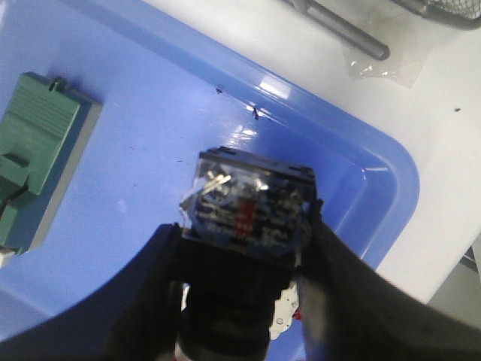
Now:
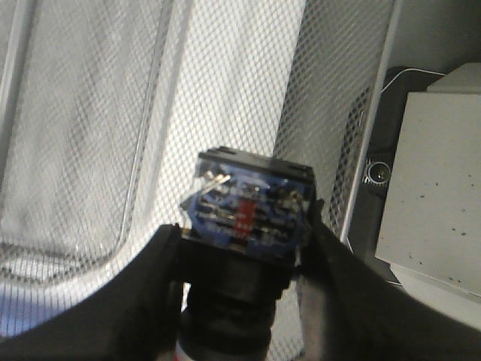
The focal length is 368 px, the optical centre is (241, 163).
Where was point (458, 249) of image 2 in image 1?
out of view
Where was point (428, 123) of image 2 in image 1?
out of view
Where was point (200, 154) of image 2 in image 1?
moved
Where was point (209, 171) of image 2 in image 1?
moved
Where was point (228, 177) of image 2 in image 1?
moved
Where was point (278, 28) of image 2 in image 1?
out of view
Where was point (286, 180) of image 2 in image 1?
moved
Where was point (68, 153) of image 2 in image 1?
out of view
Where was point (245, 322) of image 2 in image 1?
moved
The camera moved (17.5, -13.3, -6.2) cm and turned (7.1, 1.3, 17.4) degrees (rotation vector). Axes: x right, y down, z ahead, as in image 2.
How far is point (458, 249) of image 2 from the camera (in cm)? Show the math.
In image 1: out of view, so can't triangulate
Estimated depth ≈ 66.9 cm
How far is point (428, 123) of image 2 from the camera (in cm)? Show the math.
In image 1: out of view, so can't triangulate
Estimated depth ≈ 81.2 cm
